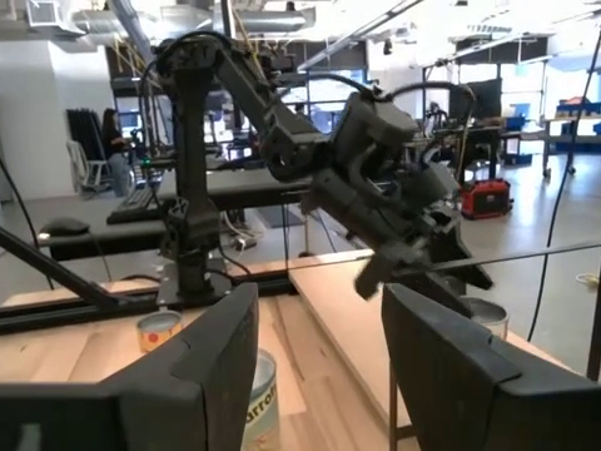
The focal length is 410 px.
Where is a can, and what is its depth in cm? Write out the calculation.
Location: (160, 325)
Edges: (139, 338), (180, 317)
Apparent size = √((180 − 139)² + (338 − 317)²) = 46 px
Actual size ≈ 6.2 cm
Depth = focal length × actual size ÷ apparent size = 410 × 6.2 ÷ 46 = 55.3 cm
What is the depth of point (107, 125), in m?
4.745
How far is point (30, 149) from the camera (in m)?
5.065
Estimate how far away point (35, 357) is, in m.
0.559
